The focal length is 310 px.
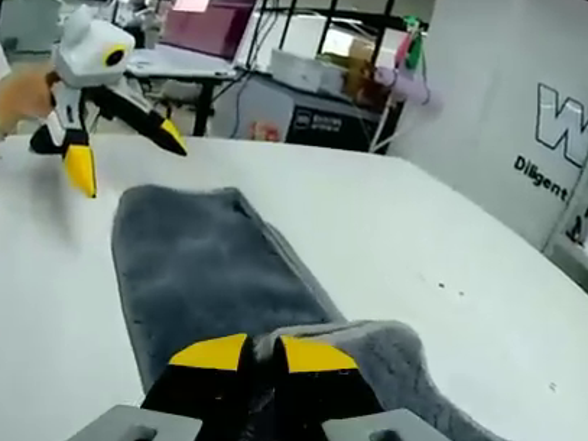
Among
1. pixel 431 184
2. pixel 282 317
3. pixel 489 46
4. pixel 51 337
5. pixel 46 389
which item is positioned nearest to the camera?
pixel 46 389

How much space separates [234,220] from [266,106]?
215.0 cm

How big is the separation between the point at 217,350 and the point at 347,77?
2.850 metres

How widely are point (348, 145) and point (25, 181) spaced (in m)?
2.533

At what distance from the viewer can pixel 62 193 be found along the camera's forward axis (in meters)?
0.282

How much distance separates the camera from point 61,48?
0.198 metres

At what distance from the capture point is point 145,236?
0.250 meters

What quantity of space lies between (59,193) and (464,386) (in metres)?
0.483

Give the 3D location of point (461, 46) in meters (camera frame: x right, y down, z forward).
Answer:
(1.490, -1.416, 2.015)

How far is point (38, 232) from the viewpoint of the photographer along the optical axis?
219 millimetres

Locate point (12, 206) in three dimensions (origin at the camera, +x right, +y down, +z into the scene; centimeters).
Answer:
(-30.4, -0.9, 22.7)

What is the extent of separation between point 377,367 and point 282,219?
0.836ft

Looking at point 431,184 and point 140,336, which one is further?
point 431,184

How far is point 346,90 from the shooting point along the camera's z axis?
2.595 meters

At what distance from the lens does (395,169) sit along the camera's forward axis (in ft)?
2.788

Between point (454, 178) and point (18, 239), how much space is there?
2.703m

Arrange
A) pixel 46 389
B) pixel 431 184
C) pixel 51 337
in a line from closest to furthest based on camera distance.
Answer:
pixel 46 389 → pixel 51 337 → pixel 431 184

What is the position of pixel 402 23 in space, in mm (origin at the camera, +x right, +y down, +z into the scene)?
(1434, -2375, 3055)

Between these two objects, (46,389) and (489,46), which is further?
(489,46)

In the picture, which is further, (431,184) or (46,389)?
(431,184)

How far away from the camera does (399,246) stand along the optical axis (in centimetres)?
44.0

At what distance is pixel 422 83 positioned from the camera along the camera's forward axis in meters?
2.074

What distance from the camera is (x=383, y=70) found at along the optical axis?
6.340 feet
